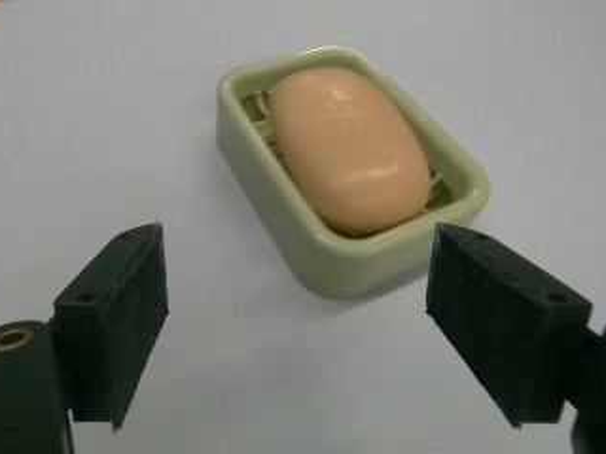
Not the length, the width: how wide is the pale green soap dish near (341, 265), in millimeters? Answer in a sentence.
The breadth of the pale green soap dish near (341, 265) is about 90 millimeters.
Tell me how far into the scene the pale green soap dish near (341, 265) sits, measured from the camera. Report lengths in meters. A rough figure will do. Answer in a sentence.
Measured from the camera, the pale green soap dish near (341, 265) is 0.16 meters away.
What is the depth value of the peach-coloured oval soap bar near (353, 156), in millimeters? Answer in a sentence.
The depth of the peach-coloured oval soap bar near (353, 156) is 167 millimeters.
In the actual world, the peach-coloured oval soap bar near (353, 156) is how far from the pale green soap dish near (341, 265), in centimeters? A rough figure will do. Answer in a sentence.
Between the peach-coloured oval soap bar near (353, 156) and the pale green soap dish near (341, 265), the distance is 5 centimeters.
